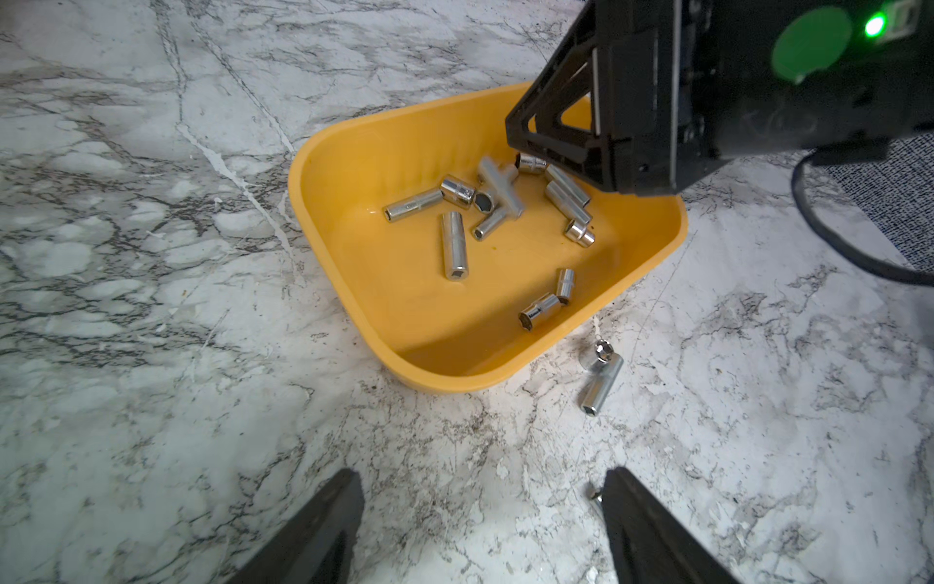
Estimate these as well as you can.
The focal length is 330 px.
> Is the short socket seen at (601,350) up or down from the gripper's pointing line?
down
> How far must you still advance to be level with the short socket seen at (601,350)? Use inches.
~4.6 inches
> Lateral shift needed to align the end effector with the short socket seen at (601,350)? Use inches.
3.3 inches right
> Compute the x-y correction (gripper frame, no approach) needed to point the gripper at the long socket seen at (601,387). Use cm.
8.2 centimetres right; 5.9 centimetres down
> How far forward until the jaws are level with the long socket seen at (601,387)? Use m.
~0.104 metres
